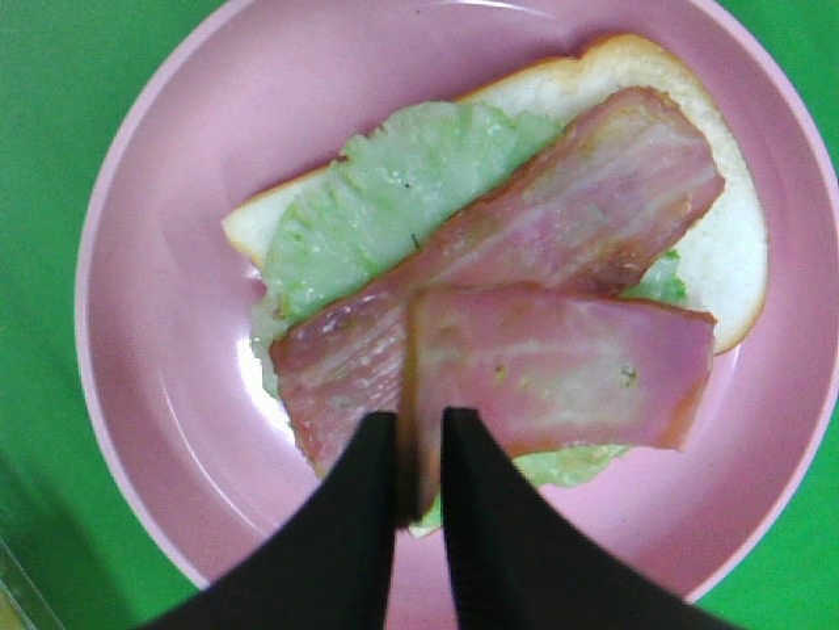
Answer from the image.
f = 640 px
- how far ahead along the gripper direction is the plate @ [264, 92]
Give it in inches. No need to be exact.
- Approximately 3 in.
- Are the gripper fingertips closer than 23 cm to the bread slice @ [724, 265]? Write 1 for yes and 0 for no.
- 1
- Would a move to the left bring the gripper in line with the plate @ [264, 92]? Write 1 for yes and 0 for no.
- 1
